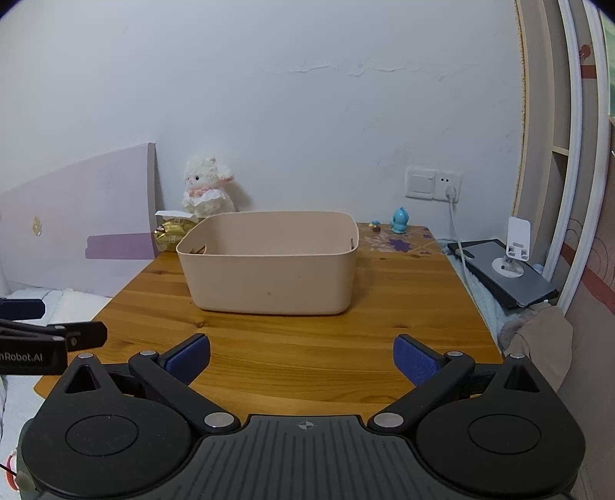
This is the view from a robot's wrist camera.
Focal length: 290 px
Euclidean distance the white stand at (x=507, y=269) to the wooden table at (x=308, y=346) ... 600 mm.
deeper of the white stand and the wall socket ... The wall socket.
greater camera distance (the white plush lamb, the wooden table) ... The white plush lamb.
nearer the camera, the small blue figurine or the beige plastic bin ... The beige plastic bin.
